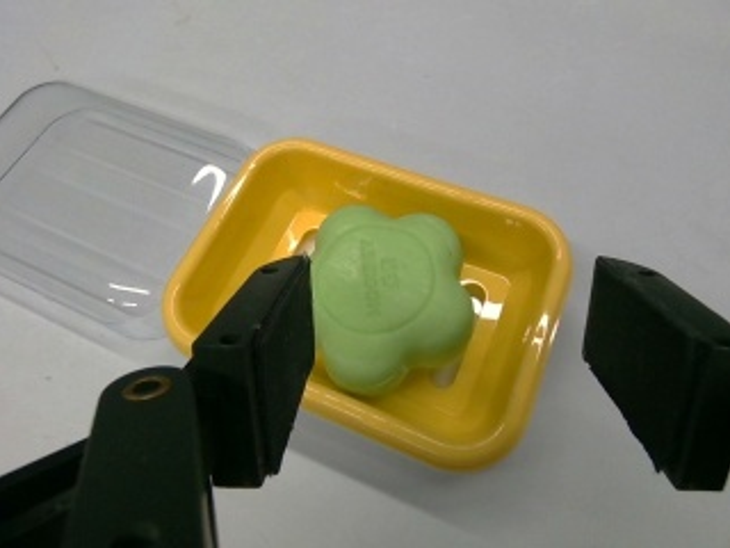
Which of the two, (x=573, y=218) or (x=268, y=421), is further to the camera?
(x=573, y=218)

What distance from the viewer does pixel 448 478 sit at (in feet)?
0.570

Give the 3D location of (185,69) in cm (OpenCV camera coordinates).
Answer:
(-9.5, -11.0, 27.5)

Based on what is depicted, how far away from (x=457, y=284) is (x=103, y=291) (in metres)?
0.157

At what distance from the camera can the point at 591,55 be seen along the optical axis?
24.4cm

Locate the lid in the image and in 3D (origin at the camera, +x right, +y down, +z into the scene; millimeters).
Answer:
[74,215], at (-135, -27, 244)

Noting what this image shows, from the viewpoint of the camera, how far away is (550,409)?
0.585ft

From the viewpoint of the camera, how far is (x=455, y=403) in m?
0.177

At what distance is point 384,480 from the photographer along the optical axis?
0.176 meters

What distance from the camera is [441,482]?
0.174 m

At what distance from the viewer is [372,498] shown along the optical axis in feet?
0.572

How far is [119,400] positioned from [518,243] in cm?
14.7

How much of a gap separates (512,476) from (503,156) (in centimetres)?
13.8

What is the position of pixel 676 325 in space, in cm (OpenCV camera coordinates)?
(4.6, 0.8, 6.9)

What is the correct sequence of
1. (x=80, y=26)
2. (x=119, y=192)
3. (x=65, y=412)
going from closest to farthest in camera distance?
(x=65, y=412), (x=119, y=192), (x=80, y=26)

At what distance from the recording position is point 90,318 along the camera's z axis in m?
0.220

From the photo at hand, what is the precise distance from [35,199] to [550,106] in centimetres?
25.3

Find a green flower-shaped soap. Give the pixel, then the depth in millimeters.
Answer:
(393, 297), 154 millimeters

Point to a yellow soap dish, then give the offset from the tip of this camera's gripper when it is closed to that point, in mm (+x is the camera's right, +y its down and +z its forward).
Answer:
(496, 434), offset (20, 41, 33)

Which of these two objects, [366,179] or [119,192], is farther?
[119,192]
